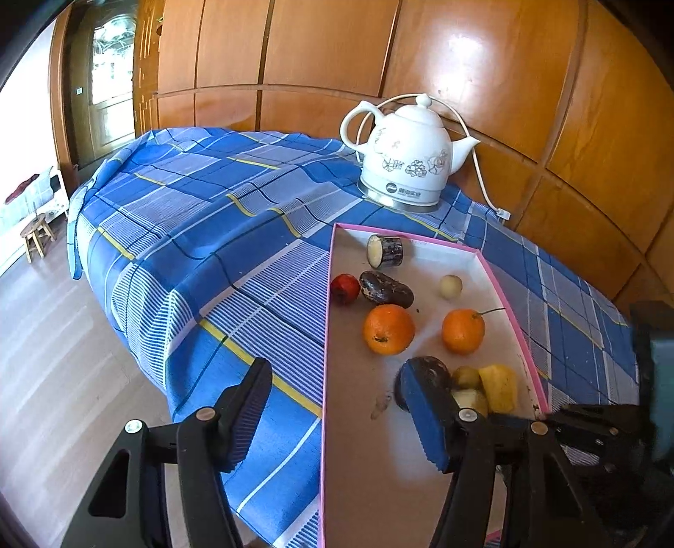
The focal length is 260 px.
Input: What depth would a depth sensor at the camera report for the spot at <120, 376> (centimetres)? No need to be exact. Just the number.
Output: 57
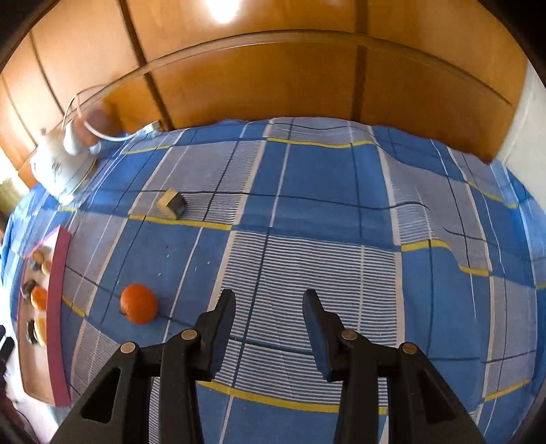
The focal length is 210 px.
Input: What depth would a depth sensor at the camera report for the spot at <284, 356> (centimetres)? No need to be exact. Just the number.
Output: 15
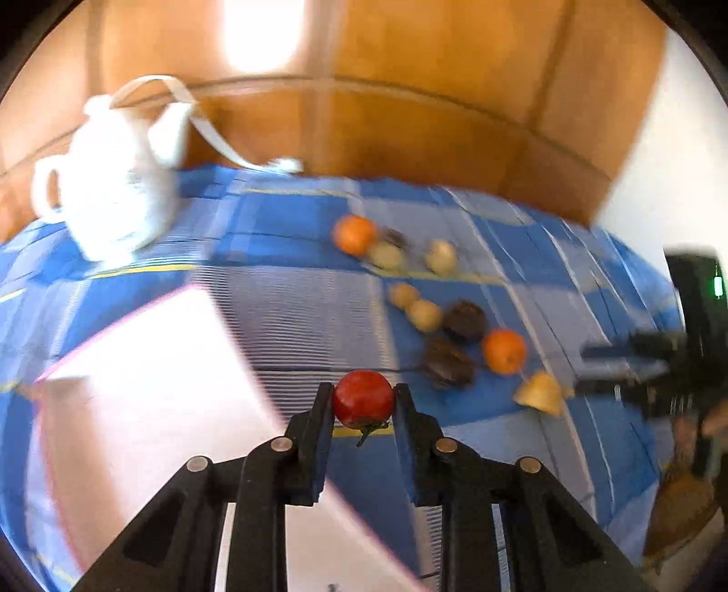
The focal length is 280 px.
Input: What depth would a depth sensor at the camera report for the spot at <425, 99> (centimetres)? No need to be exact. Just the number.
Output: 33
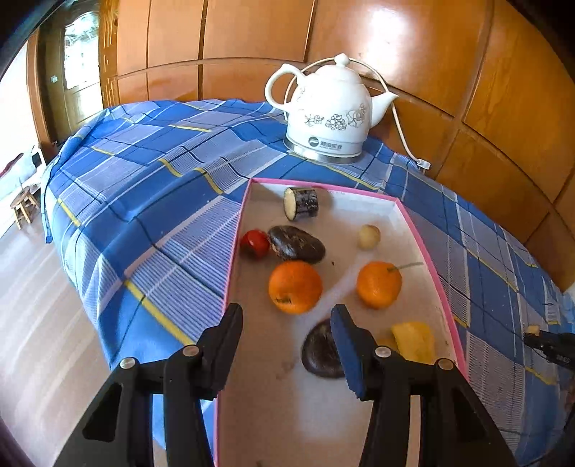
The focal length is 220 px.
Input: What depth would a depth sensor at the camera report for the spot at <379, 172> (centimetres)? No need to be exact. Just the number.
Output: 37
